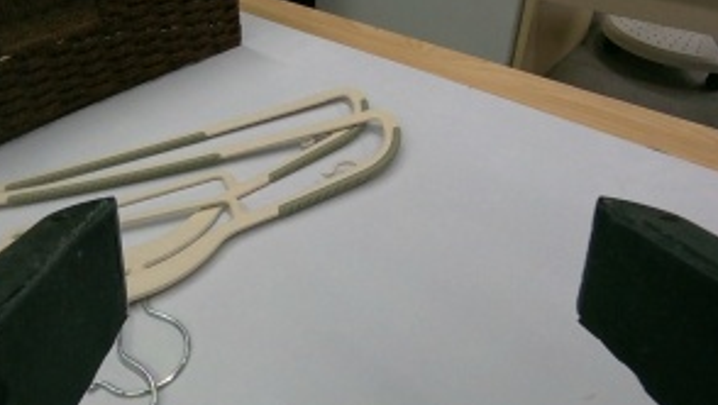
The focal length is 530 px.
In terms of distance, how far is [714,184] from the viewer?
0.37m

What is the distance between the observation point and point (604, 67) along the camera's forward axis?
1.80m

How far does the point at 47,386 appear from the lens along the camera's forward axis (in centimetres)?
6.8

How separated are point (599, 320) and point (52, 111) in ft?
1.45

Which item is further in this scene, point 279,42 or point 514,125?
point 279,42

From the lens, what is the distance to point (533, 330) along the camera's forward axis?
0.28m

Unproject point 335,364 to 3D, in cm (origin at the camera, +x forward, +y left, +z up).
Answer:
(25.9, 1.2, -7.8)

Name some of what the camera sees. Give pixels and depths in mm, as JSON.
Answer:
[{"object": "basket", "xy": [32, 42], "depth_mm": 377}]

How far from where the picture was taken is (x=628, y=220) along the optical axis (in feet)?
0.29

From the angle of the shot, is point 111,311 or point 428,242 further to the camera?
point 428,242

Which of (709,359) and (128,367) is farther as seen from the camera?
(128,367)

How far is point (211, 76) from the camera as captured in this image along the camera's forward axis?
48.3 cm

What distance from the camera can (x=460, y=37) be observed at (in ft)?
5.20

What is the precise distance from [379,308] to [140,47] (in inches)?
12.84

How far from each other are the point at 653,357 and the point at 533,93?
0.44m

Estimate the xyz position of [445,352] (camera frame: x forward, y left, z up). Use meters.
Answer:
(0.266, -0.041, -0.073)

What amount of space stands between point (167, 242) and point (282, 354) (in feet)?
0.35

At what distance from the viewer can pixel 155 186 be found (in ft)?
1.18
